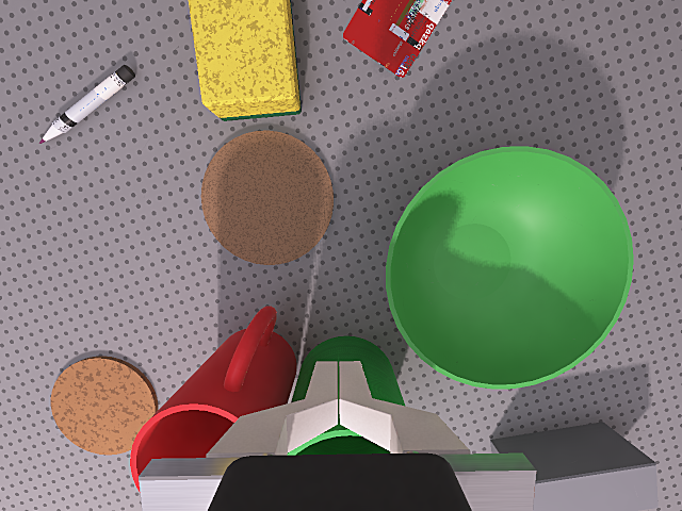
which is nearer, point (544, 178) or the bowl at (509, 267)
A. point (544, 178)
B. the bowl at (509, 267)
A
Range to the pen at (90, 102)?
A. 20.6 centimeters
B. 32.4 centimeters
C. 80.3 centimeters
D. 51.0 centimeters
A
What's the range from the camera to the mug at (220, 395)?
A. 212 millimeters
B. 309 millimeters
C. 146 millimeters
C
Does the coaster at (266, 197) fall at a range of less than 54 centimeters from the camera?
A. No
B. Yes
B
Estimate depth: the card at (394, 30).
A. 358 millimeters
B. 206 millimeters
B
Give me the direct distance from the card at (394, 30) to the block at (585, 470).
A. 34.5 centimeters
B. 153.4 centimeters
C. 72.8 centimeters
A
